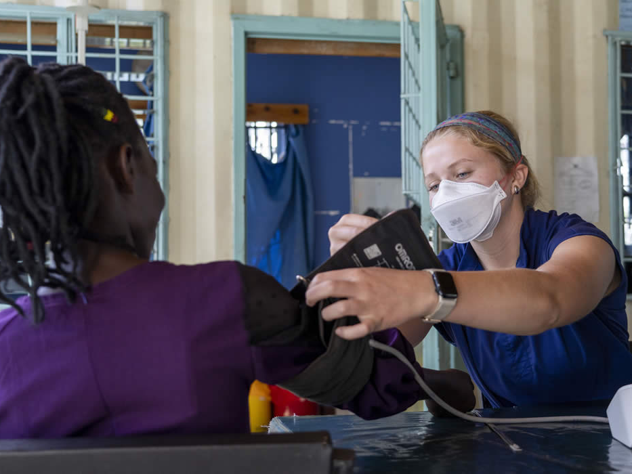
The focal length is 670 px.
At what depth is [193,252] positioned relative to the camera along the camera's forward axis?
3201 millimetres

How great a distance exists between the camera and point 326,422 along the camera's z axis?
1350 millimetres

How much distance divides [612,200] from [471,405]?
2429 millimetres

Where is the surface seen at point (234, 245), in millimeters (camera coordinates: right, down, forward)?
(-386, 40, 3200)

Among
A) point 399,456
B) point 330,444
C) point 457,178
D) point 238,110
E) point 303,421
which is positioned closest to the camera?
point 330,444

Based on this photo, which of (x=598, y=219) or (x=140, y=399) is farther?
(x=598, y=219)

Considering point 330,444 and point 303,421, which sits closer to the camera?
point 330,444

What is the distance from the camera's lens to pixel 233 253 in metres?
3.21

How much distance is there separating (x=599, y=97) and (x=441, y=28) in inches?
42.2

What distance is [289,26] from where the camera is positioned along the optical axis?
322 cm

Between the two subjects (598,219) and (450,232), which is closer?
(450,232)

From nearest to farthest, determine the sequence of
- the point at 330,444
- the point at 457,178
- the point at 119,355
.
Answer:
the point at 330,444
the point at 119,355
the point at 457,178

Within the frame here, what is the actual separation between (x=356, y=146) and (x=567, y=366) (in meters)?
3.49

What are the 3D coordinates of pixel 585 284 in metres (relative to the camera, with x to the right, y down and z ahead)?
(0.49, 0.09, 1.20)

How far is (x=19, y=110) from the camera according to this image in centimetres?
77

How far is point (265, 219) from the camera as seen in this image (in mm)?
4682

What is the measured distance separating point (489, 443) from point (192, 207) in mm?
2324

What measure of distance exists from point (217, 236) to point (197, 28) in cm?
98

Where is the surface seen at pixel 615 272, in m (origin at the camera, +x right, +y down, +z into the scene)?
(0.66, 0.08, 1.46)

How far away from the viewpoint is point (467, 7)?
11.0 ft

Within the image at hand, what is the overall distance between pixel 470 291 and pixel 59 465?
594mm

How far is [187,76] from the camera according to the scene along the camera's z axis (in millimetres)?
3189

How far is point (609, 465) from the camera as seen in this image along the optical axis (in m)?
0.95
